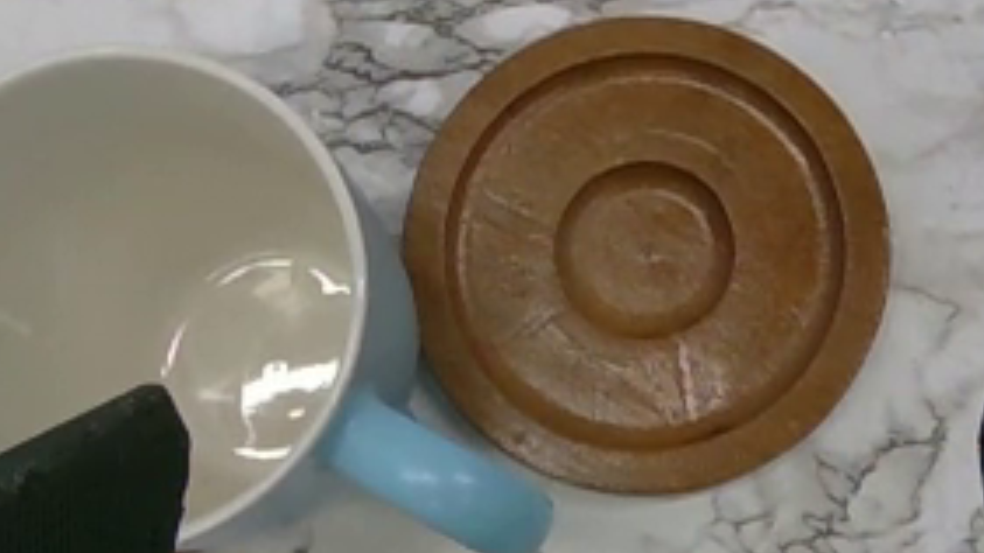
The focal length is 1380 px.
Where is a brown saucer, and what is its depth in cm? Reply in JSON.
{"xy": [649, 208], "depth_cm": 31.5}
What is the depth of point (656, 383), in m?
0.306
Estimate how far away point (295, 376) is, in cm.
30.9
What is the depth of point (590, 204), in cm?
31.5
